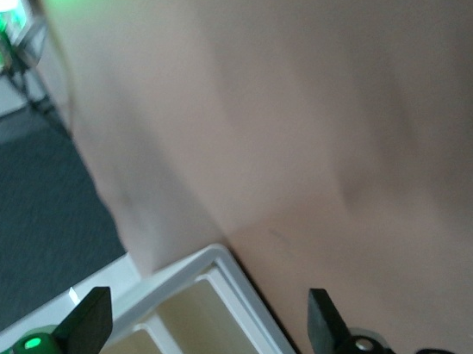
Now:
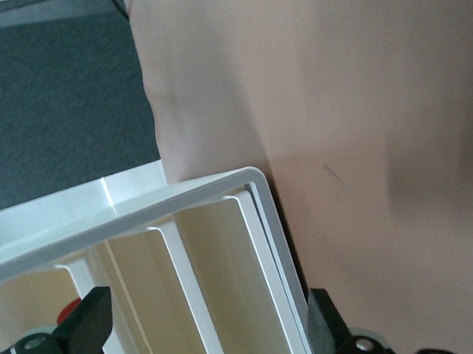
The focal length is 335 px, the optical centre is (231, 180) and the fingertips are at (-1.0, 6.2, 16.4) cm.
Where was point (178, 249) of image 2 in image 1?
[169, 344]
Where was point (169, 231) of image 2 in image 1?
[155, 327]
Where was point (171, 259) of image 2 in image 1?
out of view
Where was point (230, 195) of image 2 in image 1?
[202, 275]
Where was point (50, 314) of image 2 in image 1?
out of view
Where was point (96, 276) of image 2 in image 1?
out of view
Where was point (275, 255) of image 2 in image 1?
[259, 323]
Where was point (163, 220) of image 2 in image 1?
[146, 316]
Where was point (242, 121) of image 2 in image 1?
[194, 207]
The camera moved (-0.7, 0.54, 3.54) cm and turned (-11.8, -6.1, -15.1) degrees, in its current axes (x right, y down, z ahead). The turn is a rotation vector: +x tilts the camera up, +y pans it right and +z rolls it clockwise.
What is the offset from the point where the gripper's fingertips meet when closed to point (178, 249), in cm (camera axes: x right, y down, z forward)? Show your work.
Same point in image 1: (169, 344)
Lens distortion: small
With the camera's turn undone = (169, 344) rotated by (11.8, 6.1, 15.1) degrees = (180, 249)
Parallax in x = 180 − 178 = 2 px, too small to triangulate
Estimated depth ≈ 25.1 cm
Right of the camera = (x − centre x) × depth ÷ focal length = (178 − 231) × 25.1 ÷ 335 = -4.0 cm
Down from the camera = (y − centre y) × depth ÷ focal length = (249 − 180) × 25.1 ÷ 335 = 5.2 cm
From the fingertips = (right, down, depth) − fingertips = (-4.0, 5.2, 25.1) − (-1.0, 6.2, 16.4) = (-3.0, -1.0, 8.7) cm
If I closed now, would that point be between the fingertips? no
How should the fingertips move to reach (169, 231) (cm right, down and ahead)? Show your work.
Same point in image 1: (155, 327)
Lens distortion: small
With the camera's turn undone = (155, 327) rotated by (11.8, 6.1, 15.1) degrees = (171, 231)
Parallax in x = 171 − 169 = 2 px, too small to triangulate
Estimated depth ≈ 24.8 cm
Right of the camera = (x − centre x) × depth ÷ focal length = (169 − 231) × 24.8 ÷ 335 = -4.6 cm
Down from the camera = (y − centre y) × depth ÷ focal length = (231 − 180) × 24.8 ÷ 335 = 3.8 cm
From the fingertips = (right, down, depth) − fingertips = (-4.6, 3.8, 24.8) − (-1.0, 6.2, 16.4) = (-3.6, -2.4, 8.4) cm
If I closed now, would that point be between the fingertips? no
